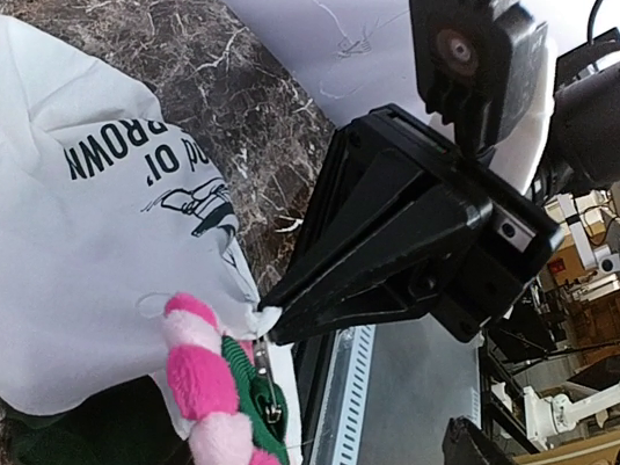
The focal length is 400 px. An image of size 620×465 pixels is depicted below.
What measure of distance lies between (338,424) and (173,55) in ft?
1.508

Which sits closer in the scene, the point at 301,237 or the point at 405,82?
the point at 301,237

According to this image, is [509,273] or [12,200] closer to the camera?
[509,273]

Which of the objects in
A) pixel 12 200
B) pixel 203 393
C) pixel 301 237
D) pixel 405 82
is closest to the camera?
pixel 203 393

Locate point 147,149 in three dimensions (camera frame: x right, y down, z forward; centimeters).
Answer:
(-12.4, -6.4, 28.2)

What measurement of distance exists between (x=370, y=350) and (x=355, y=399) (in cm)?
7.8

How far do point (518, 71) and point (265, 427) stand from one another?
119 mm

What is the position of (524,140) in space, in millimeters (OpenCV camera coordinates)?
(78, -34, 128)

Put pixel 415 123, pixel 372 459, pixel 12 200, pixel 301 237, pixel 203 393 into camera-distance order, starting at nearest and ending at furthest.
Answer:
pixel 203 393, pixel 415 123, pixel 12 200, pixel 372 459, pixel 301 237

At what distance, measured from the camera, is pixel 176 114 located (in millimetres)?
393

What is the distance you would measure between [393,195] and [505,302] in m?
0.066

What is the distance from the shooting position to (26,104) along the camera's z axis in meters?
0.240

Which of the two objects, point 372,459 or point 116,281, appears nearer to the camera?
point 116,281

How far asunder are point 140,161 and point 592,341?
4695 mm

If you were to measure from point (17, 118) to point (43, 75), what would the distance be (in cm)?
5.2

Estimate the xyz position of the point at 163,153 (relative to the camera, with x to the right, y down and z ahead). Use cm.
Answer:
(-11.0, -5.9, 28.3)

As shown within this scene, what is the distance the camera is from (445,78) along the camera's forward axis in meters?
0.108

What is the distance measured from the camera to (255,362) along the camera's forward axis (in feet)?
0.388

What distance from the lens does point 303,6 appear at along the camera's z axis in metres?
0.598

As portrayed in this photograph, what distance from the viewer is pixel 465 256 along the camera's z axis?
155 millimetres

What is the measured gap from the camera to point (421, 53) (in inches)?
4.29

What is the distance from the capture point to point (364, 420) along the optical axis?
422 millimetres

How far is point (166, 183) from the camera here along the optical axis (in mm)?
274
